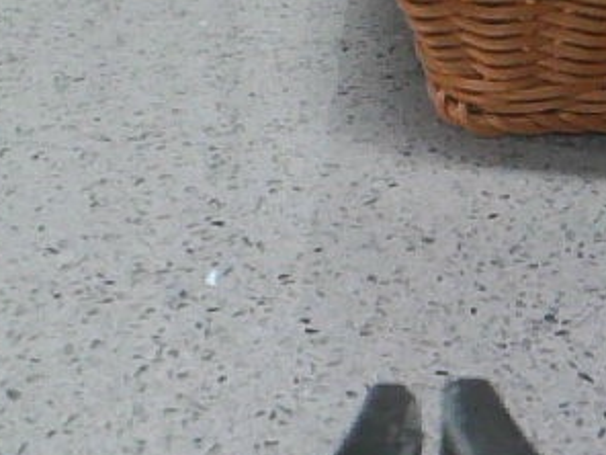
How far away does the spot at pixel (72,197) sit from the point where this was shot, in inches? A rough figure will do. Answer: I'd say 9 inches.
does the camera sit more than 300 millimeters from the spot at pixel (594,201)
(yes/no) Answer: no
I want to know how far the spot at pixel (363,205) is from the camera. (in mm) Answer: 229 millimeters or so.
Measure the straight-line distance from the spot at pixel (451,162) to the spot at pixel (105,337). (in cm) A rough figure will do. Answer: Close to 9 centimeters.
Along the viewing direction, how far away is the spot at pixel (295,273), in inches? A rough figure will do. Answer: The depth is 8 inches.
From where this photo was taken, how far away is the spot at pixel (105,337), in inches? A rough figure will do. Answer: About 8 inches from the camera.
